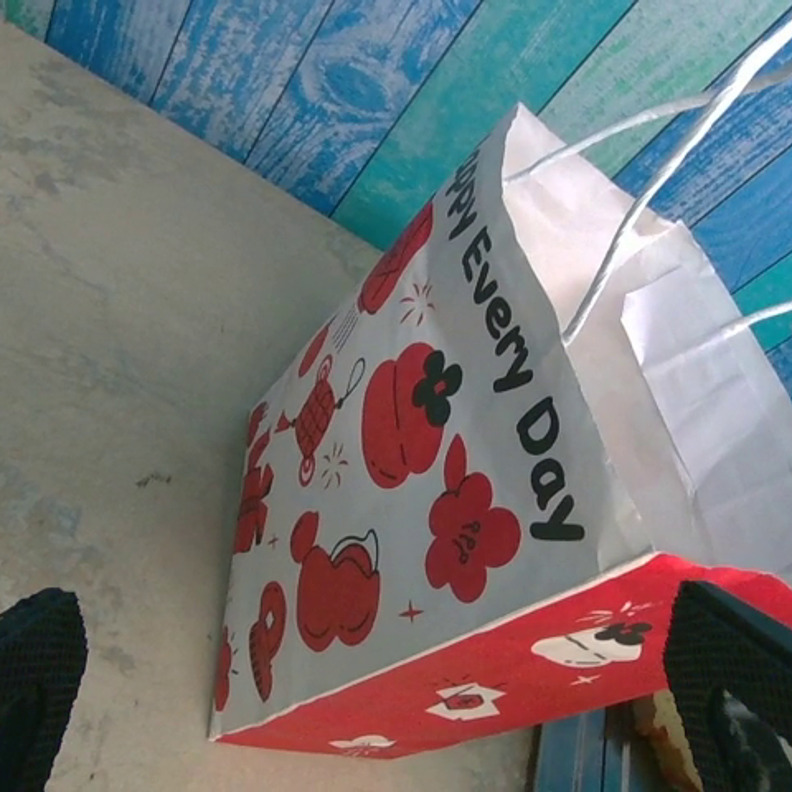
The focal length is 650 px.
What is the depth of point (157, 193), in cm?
50.8
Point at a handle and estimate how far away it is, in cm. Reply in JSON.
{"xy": [743, 81], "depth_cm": 13.9}
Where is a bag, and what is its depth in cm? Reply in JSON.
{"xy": [487, 490], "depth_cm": 19.7}
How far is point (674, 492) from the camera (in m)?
0.295
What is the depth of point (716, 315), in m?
0.298
